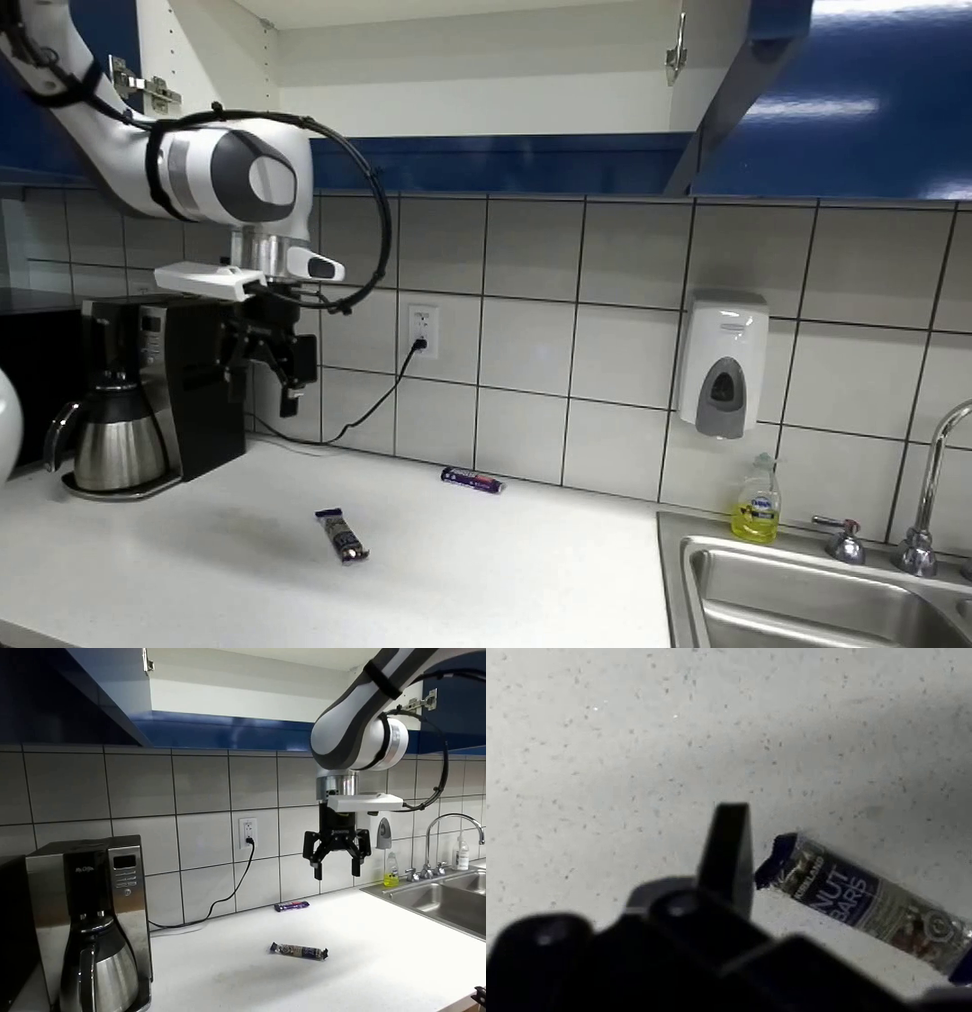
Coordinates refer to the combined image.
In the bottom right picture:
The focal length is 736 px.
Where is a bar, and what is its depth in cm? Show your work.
Location: (879, 909)
Edge pixels: (868, 935), (893, 883)
Apparent size = √((893 - 868)² + (935 - 883)²) = 58 px
Actual size ≈ 3.6 cm
Depth = focal length × actual size / apparent size = 736 × 3.6 / 58 = 45.7 cm
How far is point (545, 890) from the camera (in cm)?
46.2
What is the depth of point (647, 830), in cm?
45.4
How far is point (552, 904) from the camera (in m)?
0.47
